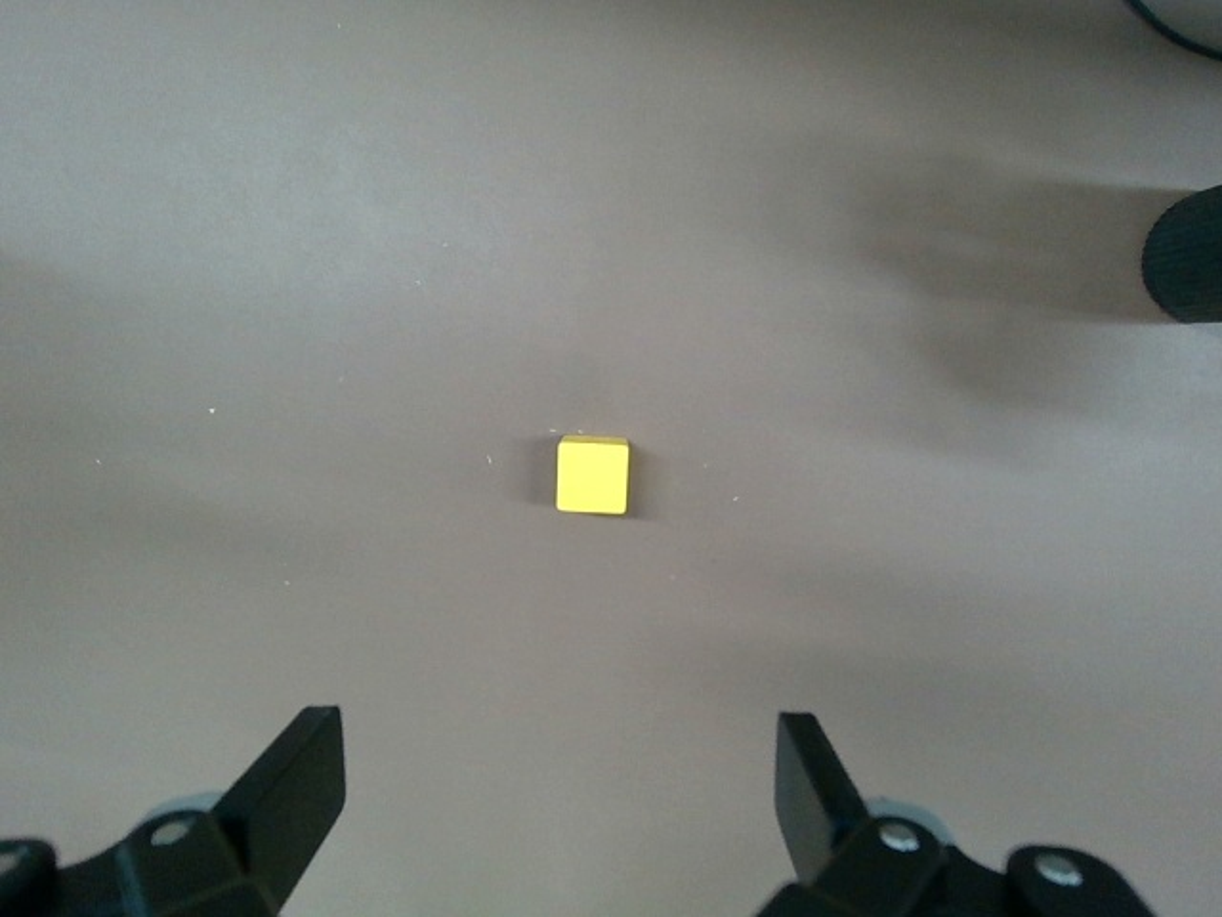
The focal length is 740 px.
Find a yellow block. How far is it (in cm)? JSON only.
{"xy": [592, 463], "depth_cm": 52.5}
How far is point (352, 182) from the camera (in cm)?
54.7
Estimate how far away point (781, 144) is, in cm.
53.8
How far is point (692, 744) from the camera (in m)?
0.607
